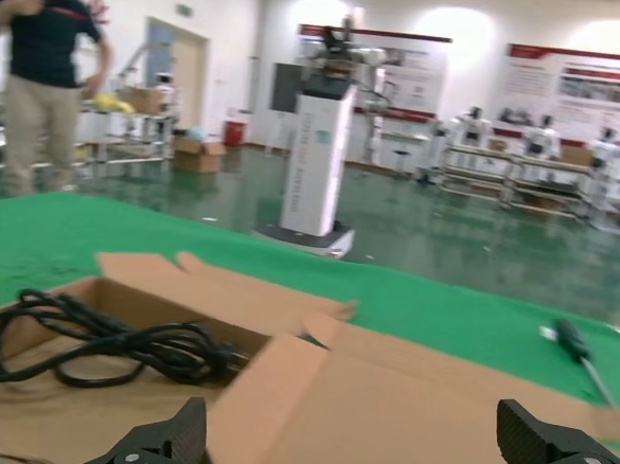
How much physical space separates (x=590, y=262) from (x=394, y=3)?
474.8cm

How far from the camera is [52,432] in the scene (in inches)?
12.66

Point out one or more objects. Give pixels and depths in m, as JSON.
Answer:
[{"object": "screwdriver", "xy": [577, 353], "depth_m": 0.547}]

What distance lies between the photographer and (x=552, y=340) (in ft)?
1.95

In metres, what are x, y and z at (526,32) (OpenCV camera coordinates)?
(3.129, -2.893, 5.906)

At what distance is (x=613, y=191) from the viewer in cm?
560.0

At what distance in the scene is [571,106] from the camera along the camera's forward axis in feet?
19.32

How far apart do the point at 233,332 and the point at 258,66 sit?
24.458 feet

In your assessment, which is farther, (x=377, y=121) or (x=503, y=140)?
(x=503, y=140)

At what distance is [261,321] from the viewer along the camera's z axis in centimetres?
45.3

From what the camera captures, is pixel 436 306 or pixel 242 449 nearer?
pixel 242 449

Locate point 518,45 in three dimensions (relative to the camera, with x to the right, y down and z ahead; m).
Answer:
(3.041, -2.726, 5.949)

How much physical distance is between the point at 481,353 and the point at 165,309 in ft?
1.31

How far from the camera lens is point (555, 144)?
228.19 inches

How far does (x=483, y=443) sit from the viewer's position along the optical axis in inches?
12.04

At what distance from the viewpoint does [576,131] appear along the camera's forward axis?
593.2 cm

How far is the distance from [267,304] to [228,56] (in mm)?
7031

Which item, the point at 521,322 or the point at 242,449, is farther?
the point at 521,322
